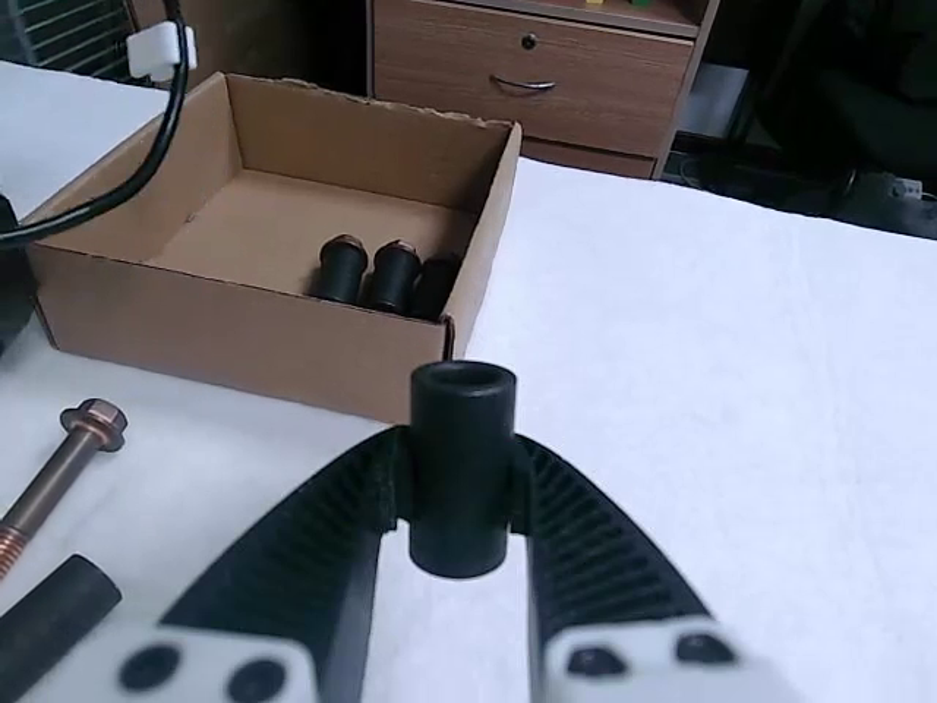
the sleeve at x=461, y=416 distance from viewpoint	0.12 metres
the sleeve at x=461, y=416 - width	0.02 metres
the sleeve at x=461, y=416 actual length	0.04 metres
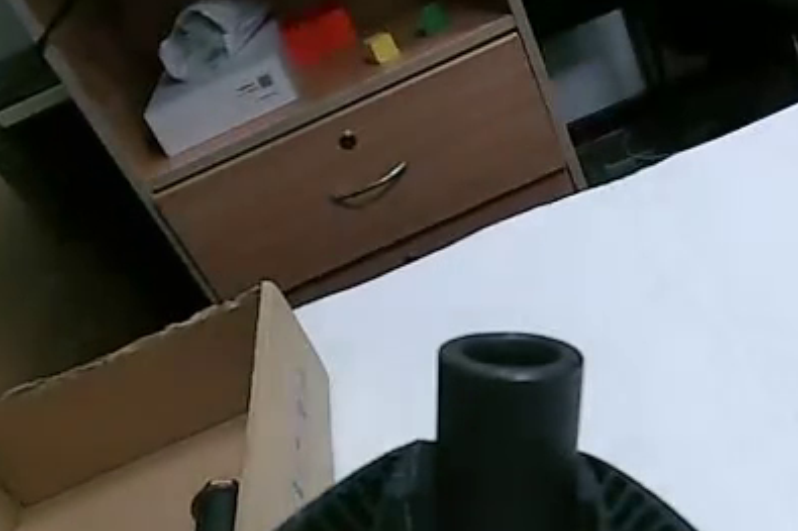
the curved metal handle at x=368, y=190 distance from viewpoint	1.18 metres
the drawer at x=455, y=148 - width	0.19 metres
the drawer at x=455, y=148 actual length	0.50 metres
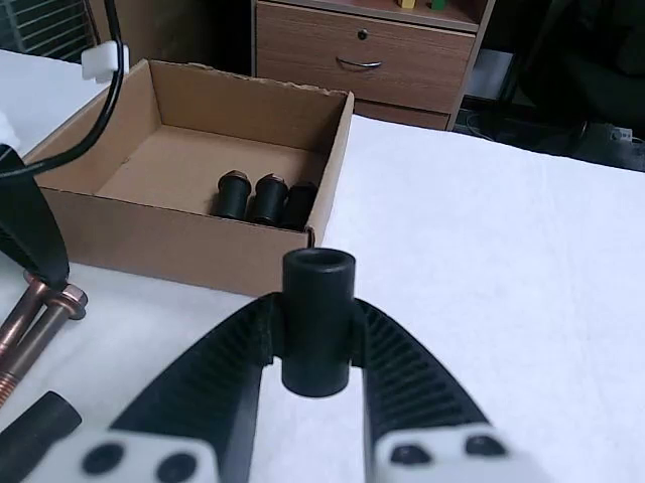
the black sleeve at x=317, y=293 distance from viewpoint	0.12 metres
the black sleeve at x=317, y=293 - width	0.02 metres
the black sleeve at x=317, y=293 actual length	0.04 metres
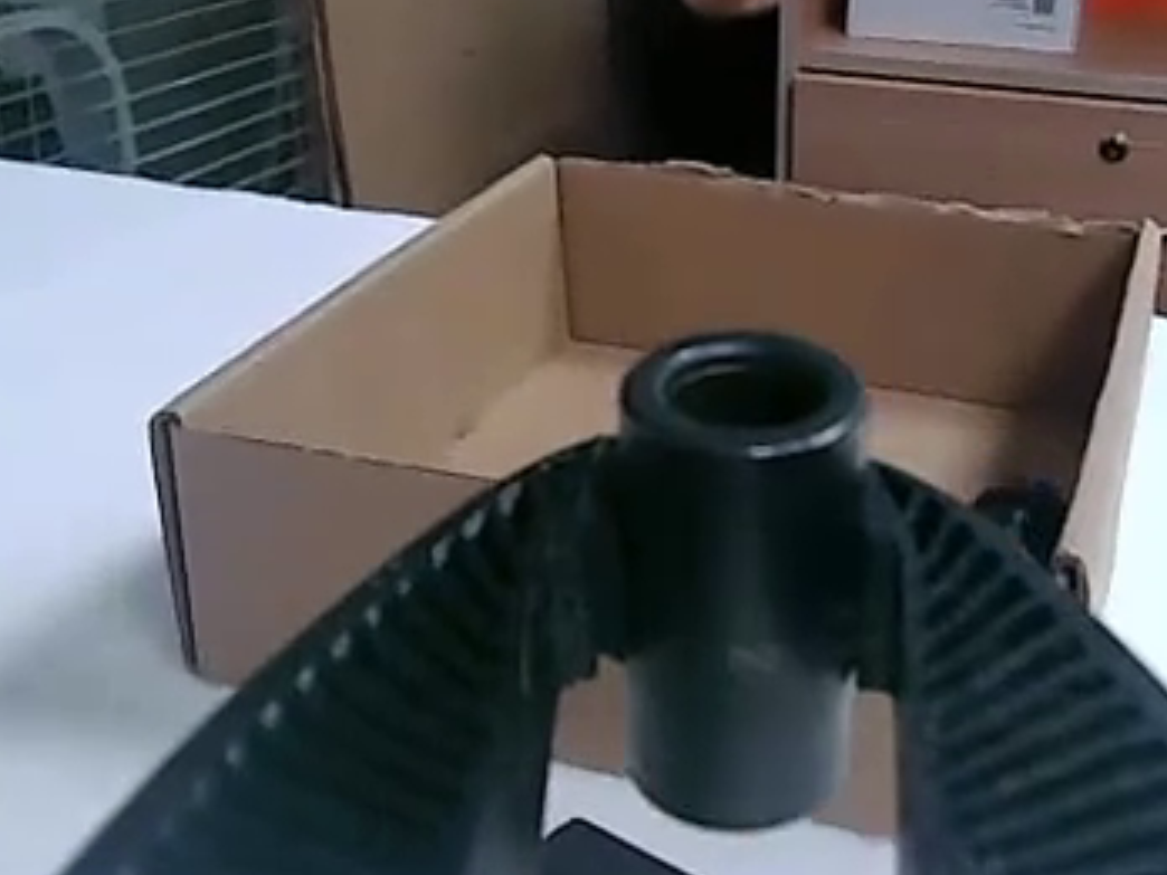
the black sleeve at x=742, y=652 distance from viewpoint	0.12 metres
